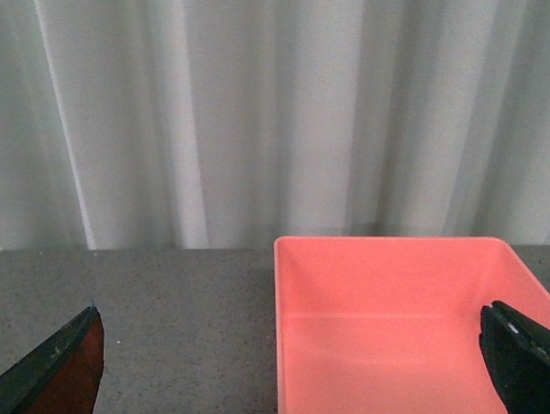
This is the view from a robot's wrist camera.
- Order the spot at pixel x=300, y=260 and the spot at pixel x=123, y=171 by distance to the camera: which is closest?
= spot at pixel x=300, y=260
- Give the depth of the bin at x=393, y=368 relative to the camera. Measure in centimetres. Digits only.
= 46.9
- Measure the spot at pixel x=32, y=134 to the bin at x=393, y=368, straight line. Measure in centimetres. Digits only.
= 54.3
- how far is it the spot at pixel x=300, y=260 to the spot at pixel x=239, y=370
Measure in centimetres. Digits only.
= 13.6
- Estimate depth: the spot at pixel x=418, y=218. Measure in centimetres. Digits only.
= 63.9
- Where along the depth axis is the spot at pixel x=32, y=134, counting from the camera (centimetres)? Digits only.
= 60.2
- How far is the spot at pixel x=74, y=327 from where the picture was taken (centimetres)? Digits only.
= 8.6
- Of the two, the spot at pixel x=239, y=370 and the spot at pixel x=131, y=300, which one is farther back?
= spot at pixel x=131, y=300
